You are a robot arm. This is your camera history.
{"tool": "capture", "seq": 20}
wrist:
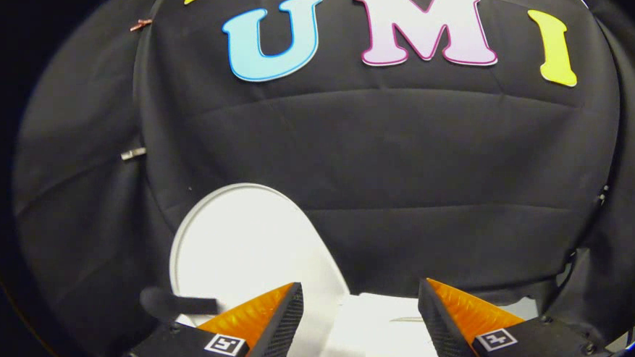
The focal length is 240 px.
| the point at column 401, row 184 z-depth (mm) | 654 |
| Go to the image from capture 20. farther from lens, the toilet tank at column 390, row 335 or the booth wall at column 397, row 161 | booth wall |
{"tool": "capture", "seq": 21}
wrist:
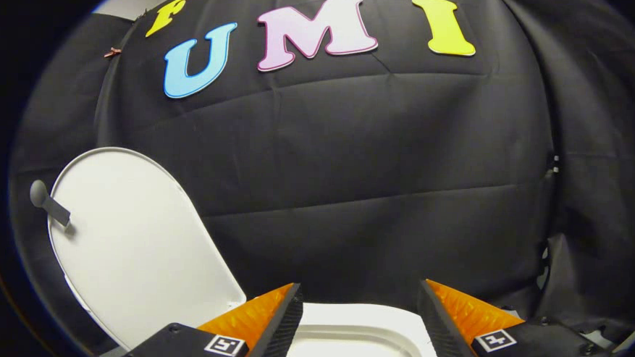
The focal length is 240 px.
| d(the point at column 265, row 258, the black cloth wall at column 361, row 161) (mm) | 449 |
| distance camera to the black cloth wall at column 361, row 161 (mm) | 624 |
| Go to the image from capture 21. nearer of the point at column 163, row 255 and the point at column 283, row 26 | point at column 163, row 255 |
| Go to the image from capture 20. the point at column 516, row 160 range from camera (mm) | 503 |
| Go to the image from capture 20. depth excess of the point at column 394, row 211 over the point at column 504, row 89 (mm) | 247 |
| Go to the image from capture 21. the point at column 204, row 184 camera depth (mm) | 716 |
